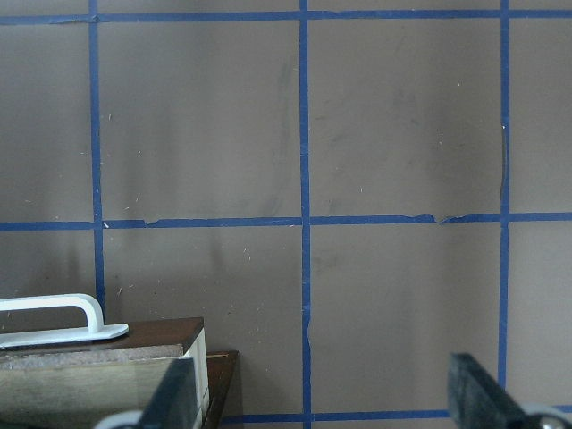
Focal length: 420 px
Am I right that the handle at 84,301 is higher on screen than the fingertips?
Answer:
Yes.
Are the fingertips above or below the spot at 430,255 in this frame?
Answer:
Below.
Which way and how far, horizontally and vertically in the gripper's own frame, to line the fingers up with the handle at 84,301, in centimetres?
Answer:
Left 19.6 centimetres; down 4.1 centimetres.
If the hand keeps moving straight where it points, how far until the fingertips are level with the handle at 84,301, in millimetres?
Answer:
About 206 millimetres.
